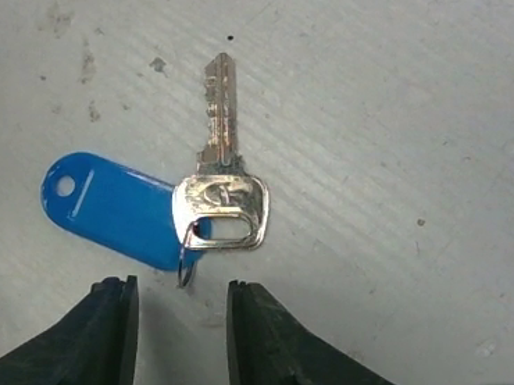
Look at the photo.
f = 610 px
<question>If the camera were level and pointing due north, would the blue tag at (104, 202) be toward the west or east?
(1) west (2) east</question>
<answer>1</answer>
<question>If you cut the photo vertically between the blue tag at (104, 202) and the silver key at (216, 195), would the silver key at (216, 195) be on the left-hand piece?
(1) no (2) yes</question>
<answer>1</answer>
